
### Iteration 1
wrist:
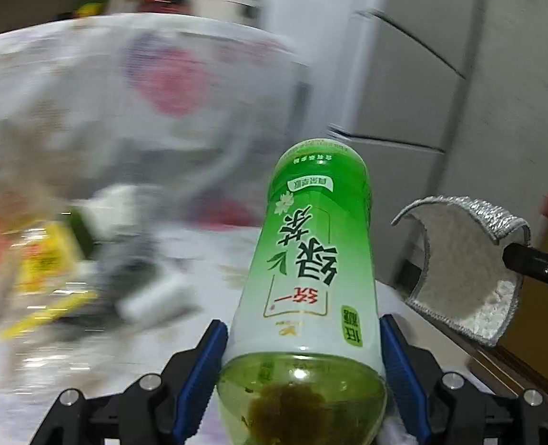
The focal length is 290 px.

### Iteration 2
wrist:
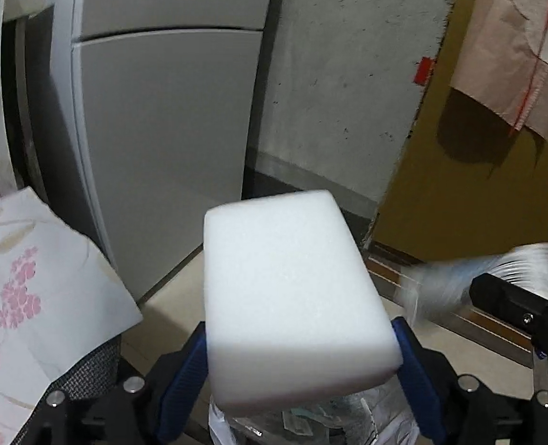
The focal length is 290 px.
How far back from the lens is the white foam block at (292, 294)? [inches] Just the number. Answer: 4.3
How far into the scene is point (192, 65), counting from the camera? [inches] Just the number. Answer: 20.5
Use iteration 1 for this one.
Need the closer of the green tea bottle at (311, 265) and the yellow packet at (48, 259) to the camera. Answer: green tea bottle
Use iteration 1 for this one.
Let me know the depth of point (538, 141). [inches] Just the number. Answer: 24.3
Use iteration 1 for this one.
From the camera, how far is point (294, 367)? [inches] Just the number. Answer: 3.1
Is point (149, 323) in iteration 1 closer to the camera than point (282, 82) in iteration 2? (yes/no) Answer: yes
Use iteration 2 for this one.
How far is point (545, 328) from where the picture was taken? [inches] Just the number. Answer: 3.0
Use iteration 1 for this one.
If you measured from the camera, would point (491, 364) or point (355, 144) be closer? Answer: point (355, 144)
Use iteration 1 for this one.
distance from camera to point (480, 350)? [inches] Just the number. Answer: 32.9
